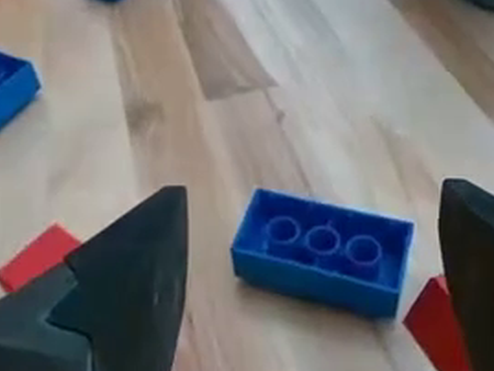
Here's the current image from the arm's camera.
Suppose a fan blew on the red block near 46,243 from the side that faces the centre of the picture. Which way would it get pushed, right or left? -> Left.
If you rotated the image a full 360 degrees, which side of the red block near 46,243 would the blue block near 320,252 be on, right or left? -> Right.
